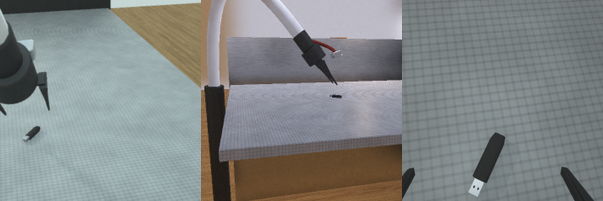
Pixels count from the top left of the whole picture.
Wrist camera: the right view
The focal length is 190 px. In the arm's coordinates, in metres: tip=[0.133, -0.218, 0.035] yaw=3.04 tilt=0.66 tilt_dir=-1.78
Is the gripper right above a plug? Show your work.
Plug: pixel (487, 163)
Going straight down, the gripper lands at: (483, 168)
Error right in the image ~ 0.004 m
Error up in the image ~ 0.004 m
Image right, in the arm's axes = (cos(yaw), sin(yaw)) = (cos(3.04), sin(3.04)) = (-0.995, 0.101)
Image up, in the arm's axes = (-sin(yaw), cos(yaw)) = (-0.101, -0.995)
Move = error right * image right + error up * image up = 0.004 * (-0.995, 0.101) + 0.004 * (-0.101, -0.995) = (-0.004, -0.004) m
Target = tip + move = (0.133, -0.218) + (-0.004, -0.004) = (0.129, -0.222) m
Distance to move = sqrt((-0.004)**2 + (-0.004)**2) = 0.006 m
Lined up (within 0.02 m)? 0.006 < 0.02, so yes
